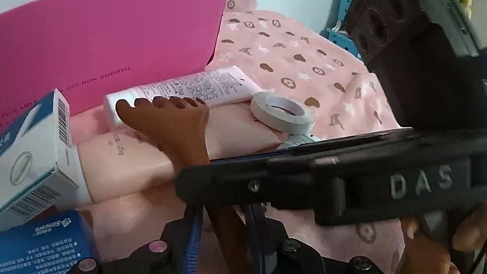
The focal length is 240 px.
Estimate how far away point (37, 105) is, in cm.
10.6
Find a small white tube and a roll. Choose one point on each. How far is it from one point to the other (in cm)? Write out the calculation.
Small white tube: pixel (224, 86), depth ≈ 20.4 cm
Roll: pixel (281, 114), depth ≈ 18.9 cm
Difference in the image plane ≈ 5.4 cm
Depth difference = 20.4 - 18.9 = 1.5 cm
Total distance = sqrt(difference in the image plane^2 + depth difference^2) = sqrt(5.4^2 + 1.5^2) = 5.6 cm
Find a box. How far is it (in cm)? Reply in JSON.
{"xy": [94, 27], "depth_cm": 13.5}
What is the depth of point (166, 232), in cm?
9.1
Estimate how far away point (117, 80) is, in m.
0.183
